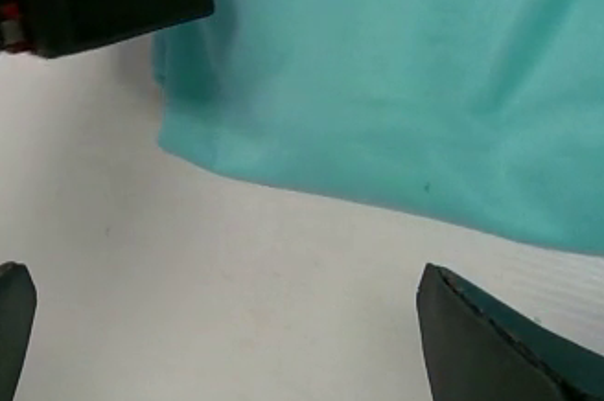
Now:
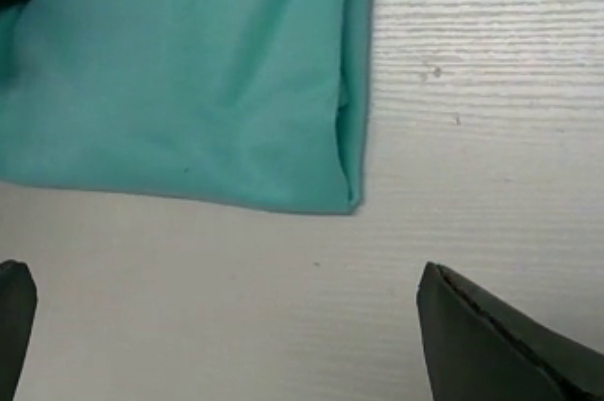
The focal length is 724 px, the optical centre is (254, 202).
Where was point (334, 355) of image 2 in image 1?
out of view
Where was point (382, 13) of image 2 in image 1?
out of view
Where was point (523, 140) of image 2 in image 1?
out of view
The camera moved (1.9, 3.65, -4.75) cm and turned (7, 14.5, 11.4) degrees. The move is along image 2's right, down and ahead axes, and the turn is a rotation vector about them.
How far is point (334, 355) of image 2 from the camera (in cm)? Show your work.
Match in image 1: out of view, so can't triangulate
Depth by eye ≈ 33.6 cm
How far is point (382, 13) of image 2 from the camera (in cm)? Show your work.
Match in image 1: out of view, so can't triangulate
Depth by eye ≈ 31.8 cm
